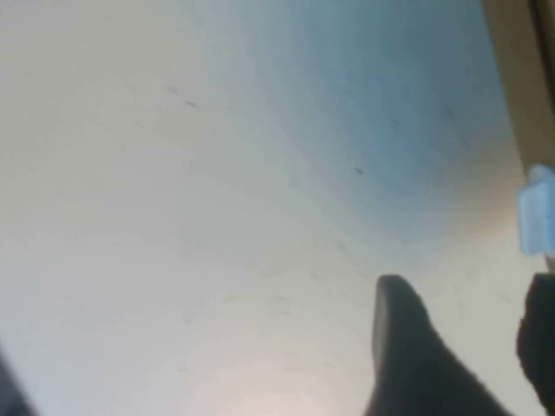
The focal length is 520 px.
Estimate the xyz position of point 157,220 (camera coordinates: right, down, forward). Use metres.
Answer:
(-0.059, 0.003, 0.273)

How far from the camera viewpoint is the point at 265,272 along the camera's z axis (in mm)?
299

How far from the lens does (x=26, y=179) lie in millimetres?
250

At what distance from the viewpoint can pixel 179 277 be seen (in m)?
0.28

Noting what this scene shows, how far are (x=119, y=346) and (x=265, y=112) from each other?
147 mm

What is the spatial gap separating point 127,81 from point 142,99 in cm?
1.1

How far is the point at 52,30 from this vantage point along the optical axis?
24.4cm

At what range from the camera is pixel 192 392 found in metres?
0.29

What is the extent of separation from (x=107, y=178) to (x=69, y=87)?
46 mm

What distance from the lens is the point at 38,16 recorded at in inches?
9.48

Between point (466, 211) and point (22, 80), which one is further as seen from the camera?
point (466, 211)

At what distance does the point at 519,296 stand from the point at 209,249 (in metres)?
0.23

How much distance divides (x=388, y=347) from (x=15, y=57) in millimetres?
234

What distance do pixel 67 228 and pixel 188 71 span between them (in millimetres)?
99

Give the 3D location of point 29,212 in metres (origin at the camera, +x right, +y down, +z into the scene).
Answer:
(-0.115, -0.001, 0.252)

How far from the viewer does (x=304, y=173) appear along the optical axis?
0.30 meters

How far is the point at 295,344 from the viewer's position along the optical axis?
31.1cm

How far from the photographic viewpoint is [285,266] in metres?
0.30

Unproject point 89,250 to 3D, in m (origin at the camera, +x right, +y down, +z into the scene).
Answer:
(-0.090, 0.018, 0.263)

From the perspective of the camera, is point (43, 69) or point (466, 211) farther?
point (466, 211)
